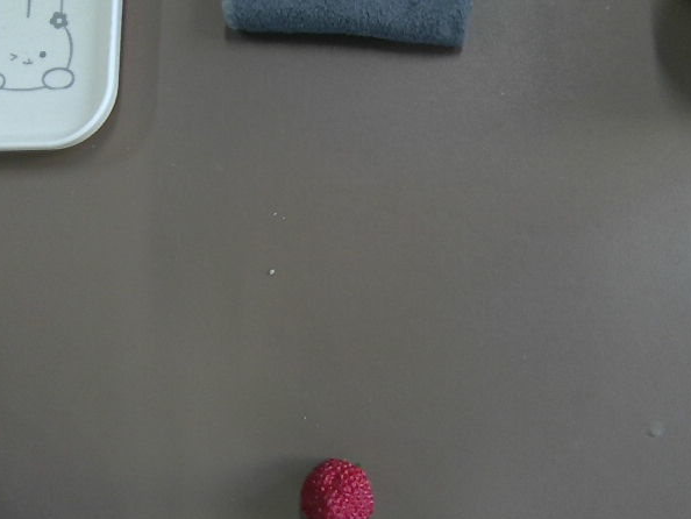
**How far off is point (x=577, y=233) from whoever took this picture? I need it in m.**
0.262 metres

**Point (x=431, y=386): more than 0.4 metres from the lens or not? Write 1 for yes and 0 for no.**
0

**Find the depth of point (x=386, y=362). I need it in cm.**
26.6 centimetres

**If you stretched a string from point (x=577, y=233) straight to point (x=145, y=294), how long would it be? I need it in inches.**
8.7 inches

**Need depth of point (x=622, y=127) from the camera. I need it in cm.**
26.4 centimetres

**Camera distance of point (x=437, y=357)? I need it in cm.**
26.4 centimetres

